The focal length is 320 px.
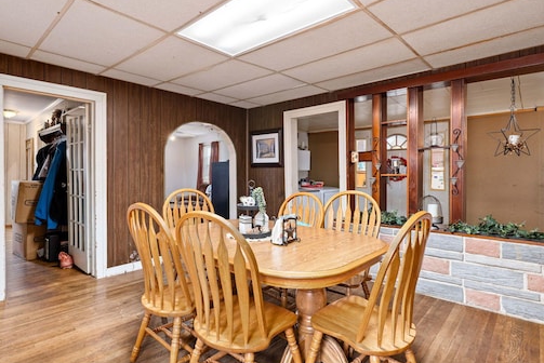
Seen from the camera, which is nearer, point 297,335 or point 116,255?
point 297,335

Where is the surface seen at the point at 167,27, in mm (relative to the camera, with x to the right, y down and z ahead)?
(-779, -1139, 2369)

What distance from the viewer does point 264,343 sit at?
1.42 metres

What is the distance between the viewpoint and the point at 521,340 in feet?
7.41

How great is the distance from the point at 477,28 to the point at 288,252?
2204mm

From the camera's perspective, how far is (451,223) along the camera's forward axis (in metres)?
3.18

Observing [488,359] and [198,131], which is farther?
[198,131]

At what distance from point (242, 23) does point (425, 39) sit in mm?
1476

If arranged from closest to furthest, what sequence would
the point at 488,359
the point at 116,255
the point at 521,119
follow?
the point at 488,359 < the point at 116,255 < the point at 521,119

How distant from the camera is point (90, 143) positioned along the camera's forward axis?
3625 millimetres

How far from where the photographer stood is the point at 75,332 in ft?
7.71

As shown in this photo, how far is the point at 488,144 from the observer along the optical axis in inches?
224

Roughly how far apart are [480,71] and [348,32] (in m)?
1.49

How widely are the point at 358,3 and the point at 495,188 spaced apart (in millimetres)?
4980

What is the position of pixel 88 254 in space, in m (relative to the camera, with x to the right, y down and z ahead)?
(-2.19, 0.87, 3.71)

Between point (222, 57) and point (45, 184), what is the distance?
3.15 meters

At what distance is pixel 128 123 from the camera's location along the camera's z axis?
12.6 feet

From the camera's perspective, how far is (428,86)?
11.3 feet

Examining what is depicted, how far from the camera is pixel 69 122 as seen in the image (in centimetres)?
416

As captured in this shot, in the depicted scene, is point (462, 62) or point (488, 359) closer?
point (488, 359)

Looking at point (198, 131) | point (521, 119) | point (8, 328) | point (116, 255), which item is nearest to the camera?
point (8, 328)

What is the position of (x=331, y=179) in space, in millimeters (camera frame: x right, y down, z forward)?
(1433, -33, 7680)

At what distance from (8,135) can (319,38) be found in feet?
23.7
